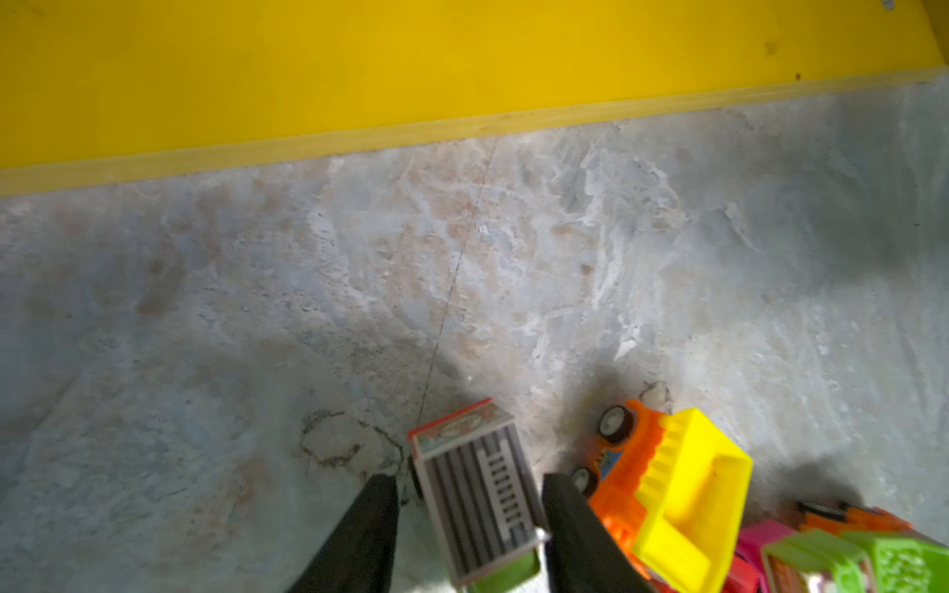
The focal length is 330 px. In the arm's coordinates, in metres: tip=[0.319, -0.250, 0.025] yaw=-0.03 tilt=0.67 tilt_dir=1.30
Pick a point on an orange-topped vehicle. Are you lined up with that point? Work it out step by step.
Orange-topped vehicle: at (664, 480)
Going straight down, the gripper lands at: (468, 490)
Error right in the picture ≈ 0.053 m
Error up in the picture ≈ 0.004 m
Picture right, in the arm's axes = (cos(yaw), sin(yaw)) = (cos(-0.03), sin(-0.03)) = (1.000, -0.030)
Picture up, in the arm's axes = (-sin(yaw), cos(yaw)) = (0.030, 1.000)
Move = error right · picture right + error up · picture up = 0.053 · (1.000, -0.030) + 0.004 · (0.030, 1.000) = (0.053, 0.002) m
Goal = tip + move = (0.319, -0.250) + (0.053, 0.002) = (0.372, -0.248) m
Distance to move = √(0.053² + 0.002²) = 0.053 m
Lined up (within 0.02 m)? 0.053 ≥ 0.02, so no
